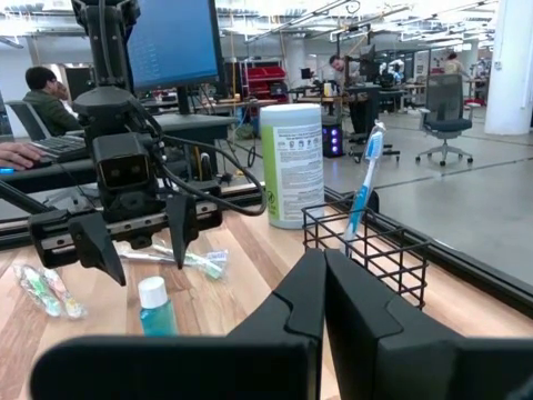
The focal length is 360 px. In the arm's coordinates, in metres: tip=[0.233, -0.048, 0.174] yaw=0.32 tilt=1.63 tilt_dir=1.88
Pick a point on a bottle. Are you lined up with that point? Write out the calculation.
Bottle: pixel (156, 308)
Where the gripper would land if it went straight down: below the image
Gap right in the image ≈ -0.126 m
Gap up in the image ≈ 0.153 m
Image right, in the arm's axes = (cos(yaw), sin(yaw)) = (cos(0.32), sin(0.32)) = (0.949, 0.315)
Image up, in the arm's axes = (-sin(yaw), cos(yaw)) = (-0.315, 0.949)
Move = gap right · image right + gap up · image up = -0.126 · (0.949, 0.315) + 0.153 · (-0.315, 0.949) = (-0.168, 0.106) m
Goal = tip + move = (0.233, -0.048) + (-0.168, 0.106) = (0.065, 0.058) m
Distance to move = √((-0.168)² + 0.106²) = 0.199 m
Lined up (within 0.02 m)? 0.199 ≥ 0.02, so no
